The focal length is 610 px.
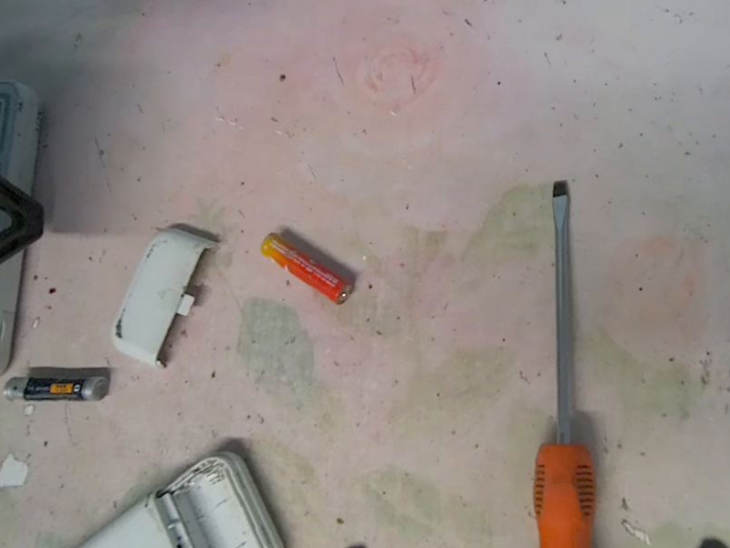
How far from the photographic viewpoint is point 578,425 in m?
0.236

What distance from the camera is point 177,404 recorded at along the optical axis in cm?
30.2

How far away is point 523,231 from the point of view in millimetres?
256

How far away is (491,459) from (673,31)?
190 mm

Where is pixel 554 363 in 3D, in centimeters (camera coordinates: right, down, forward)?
(7.7, 3.5, 24.3)

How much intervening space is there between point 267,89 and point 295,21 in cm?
3.5

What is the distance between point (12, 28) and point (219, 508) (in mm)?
264

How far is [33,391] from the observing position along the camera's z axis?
12.50 inches

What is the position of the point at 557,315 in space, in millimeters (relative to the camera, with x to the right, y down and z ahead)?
(80, 17, 244)

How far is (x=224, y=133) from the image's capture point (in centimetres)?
31.9

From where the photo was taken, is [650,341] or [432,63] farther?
[432,63]

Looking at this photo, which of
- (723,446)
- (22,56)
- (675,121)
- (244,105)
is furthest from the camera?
(22,56)

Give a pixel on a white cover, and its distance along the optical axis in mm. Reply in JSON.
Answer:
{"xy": [161, 294], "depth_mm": 302}

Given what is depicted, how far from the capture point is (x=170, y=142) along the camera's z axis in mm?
329

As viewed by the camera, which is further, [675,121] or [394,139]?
[394,139]

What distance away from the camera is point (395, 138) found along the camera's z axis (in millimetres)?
286

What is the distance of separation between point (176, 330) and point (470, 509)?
0.150 m

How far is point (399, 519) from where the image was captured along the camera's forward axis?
0.842ft
